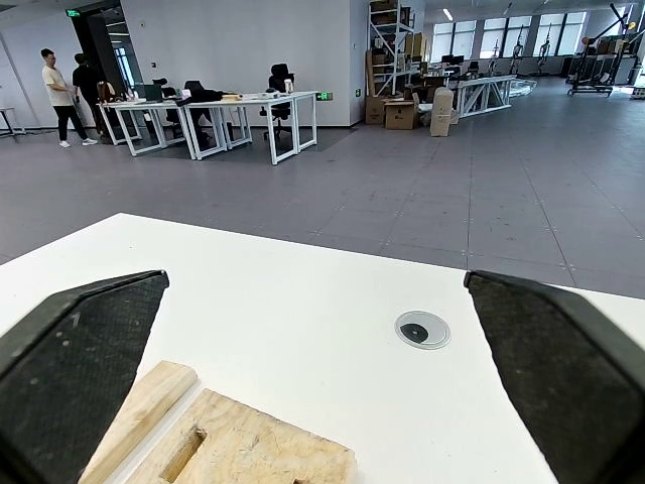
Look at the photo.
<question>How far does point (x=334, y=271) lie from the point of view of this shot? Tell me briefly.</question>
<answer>0.430 m.</answer>
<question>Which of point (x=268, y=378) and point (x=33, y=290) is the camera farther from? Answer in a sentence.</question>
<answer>Point (x=33, y=290) is more distant.</answer>
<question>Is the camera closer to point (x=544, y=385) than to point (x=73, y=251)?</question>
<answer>Yes</answer>
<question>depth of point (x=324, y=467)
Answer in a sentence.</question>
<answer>It's roughly 0.212 m from the lens.</answer>
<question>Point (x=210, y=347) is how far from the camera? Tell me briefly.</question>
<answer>0.341 m or so.</answer>
